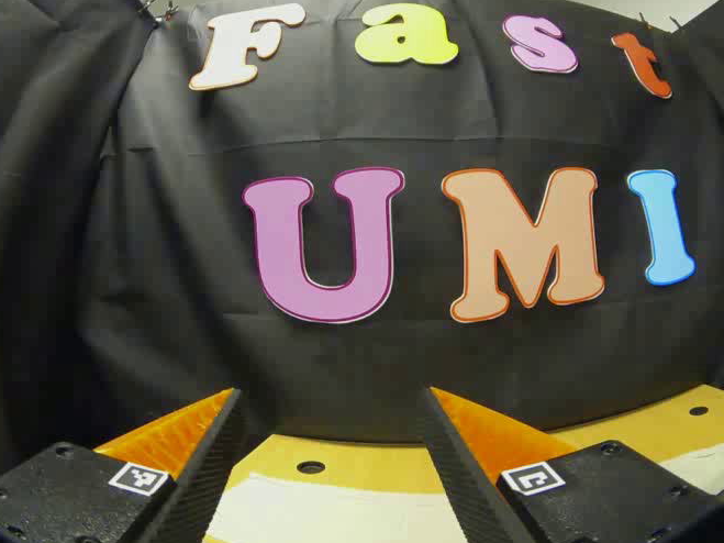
<question>distance from camera to the surface at 275,351? (Unit: millimetres) Just the number.</question>
<answer>662</answer>
<question>How far is the surface at 275,351 away from the surface at 125,255? (Unit: millimetres) Just the number.</question>
<answer>402</answer>
<question>What's the depth to the surface at 205,444? (Unit: millimetres) Just the number.</question>
<answer>95</answer>
<question>Depth of the surface at 492,281 from the viewer? (Unit: millimetres) Just the number.</question>
<answer>621</answer>
<question>How far does the surface at 513,274 sit from the surface at 205,444? (Unit: millimetres) Just the number.</question>
<answer>621</answer>
<question>Estimate, in the real 3D scene, the distance from the surface at 492,281 to the surface at 603,354. (Unit: millimetres) Just the number.</question>
<answer>340</answer>
<question>Checking: how far is the surface at 603,354 from my camera right now? (Unit: millimetres) Just the number.</question>
<answer>613</answer>
